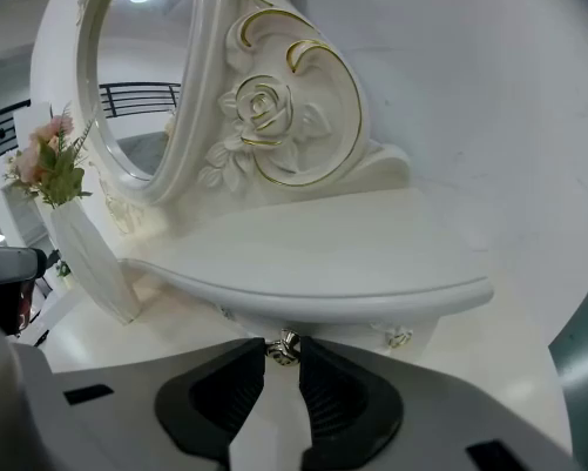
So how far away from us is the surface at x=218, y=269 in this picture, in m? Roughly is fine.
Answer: 0.10
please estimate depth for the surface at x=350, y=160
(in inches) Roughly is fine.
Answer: 6
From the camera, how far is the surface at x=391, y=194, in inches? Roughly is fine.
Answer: 6
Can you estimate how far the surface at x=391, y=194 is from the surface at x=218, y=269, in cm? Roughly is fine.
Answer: 15
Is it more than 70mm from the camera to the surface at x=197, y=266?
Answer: yes
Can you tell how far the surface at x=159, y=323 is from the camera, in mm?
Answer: 193
